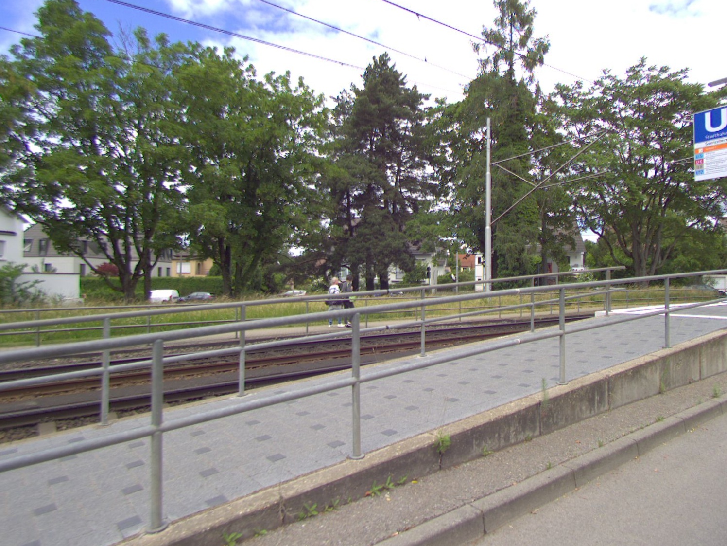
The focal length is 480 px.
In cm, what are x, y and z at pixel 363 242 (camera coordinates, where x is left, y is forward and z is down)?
(-4, 3220, -194)

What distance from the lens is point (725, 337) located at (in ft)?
21.3

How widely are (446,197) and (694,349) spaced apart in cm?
3138

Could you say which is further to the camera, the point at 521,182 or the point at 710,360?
the point at 521,182

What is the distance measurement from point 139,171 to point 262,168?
6555mm

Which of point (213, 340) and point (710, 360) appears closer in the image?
point (710, 360)

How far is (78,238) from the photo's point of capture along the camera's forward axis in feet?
73.3

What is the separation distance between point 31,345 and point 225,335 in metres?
4.33

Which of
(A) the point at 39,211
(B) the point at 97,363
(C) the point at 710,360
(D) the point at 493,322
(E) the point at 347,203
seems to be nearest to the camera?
(C) the point at 710,360

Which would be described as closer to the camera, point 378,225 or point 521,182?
point 521,182

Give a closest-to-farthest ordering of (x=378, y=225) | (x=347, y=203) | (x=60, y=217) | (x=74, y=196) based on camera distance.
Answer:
(x=74, y=196) → (x=60, y=217) → (x=378, y=225) → (x=347, y=203)

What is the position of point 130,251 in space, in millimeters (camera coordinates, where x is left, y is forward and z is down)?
(10787, 23326, -967)

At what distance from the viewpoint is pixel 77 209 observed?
75.2 feet

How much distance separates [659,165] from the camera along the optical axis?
30276 millimetres

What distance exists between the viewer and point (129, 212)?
21.6 meters

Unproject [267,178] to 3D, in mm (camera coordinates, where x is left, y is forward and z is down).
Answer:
(5427, 27885, -5162)

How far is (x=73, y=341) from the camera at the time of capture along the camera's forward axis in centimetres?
1295

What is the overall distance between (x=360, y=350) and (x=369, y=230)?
2156 cm

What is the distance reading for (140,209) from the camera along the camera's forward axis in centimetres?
2218

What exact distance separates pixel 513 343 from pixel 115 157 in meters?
19.2

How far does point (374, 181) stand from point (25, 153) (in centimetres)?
1964

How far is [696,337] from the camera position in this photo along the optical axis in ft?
20.0

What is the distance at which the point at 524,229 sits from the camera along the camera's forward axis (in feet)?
87.7
